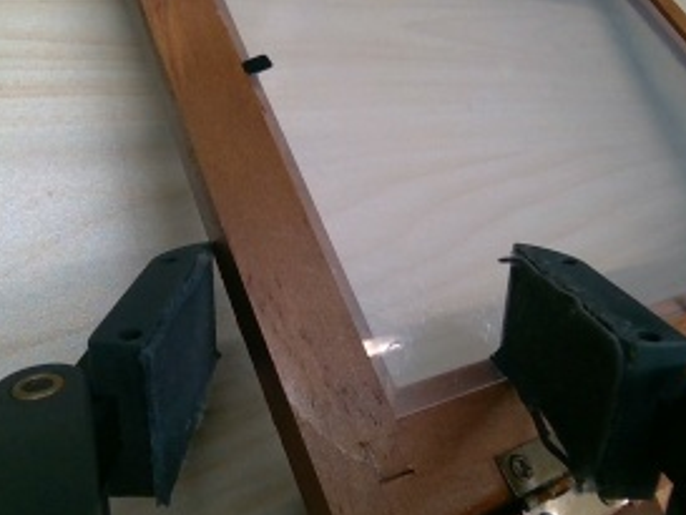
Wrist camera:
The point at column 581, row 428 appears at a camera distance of 7.6 centimeters.
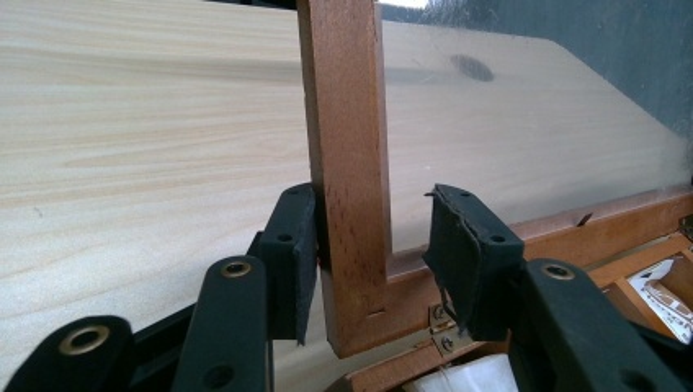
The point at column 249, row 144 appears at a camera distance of 20.6 centimeters.
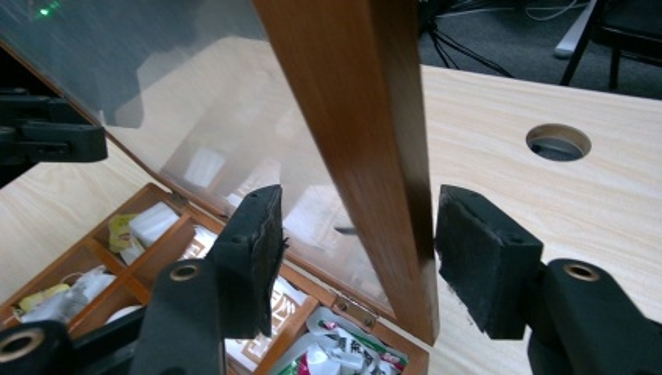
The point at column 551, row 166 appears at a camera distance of 28.2 centimeters.
